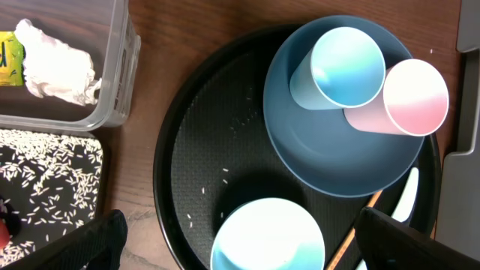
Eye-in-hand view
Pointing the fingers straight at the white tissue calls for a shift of 17.8 cm to the left and 2.3 cm up.
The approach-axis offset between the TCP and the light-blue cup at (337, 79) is 20.6 cm.
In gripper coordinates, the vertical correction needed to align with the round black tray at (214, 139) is 5.8 cm down.
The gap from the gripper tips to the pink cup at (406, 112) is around 23.3 cm.
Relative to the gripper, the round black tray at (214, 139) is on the left.
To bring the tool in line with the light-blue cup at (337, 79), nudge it right.
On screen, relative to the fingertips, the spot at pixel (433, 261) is lower.
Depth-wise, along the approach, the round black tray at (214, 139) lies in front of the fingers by 18.3 cm.
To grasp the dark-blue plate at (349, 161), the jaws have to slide right.
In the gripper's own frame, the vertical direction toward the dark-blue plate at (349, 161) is down.
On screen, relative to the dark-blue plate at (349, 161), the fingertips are lower.
